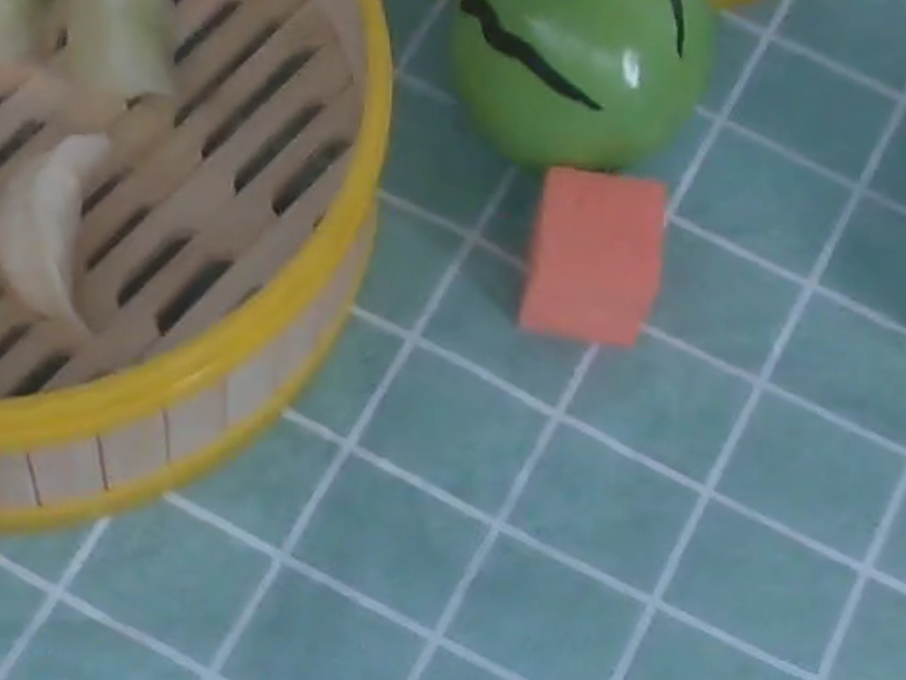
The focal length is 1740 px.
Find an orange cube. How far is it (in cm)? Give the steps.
Location: (599, 212)
Endpoints: (583, 339), (610, 176)
Span in the image = √((610 − 583)² + (339 − 176)²) = 165 px
Actual span ≈ 4.7 cm
Depth = focal length × actual span ÷ span in the image = 1740 × 4.7 ÷ 165 = 49.6 cm
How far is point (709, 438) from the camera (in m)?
0.507
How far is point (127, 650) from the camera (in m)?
0.470
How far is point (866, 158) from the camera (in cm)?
55.3
